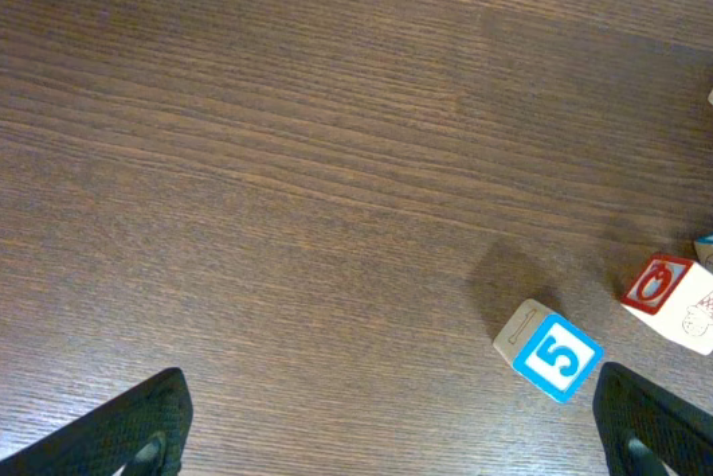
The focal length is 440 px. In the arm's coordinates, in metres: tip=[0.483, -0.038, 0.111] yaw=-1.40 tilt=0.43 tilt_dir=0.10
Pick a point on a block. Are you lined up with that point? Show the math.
Block: at (551, 352)
Going straight down, the gripper lands at: (386, 298)
Error right in the picture ≈ 0.070 m
Error up in the picture ≈ -0.018 m
Picture right, in the arm's axes = (cos(yaw), sin(yaw)) = (cos(-1.40), sin(-1.40)) = (0.170, -0.985)
Picture up, in the arm's axes = (-sin(yaw), cos(yaw)) = (0.985, 0.170)
Move = error right * picture right + error up * picture up = 0.070 * (0.170, -0.985) + (-0.018) * (0.985, 0.170) = (-0.006, -0.072) m
New position = tip + move = (0.483, -0.038) + (-0.006, -0.072) = (0.477, -0.110) m
Length of the move = sqrt((-0.006)^2 + (-0.072)^2) = 0.072 m
Lined up (within 0.02 m)? 0.072 >= 0.02, so no
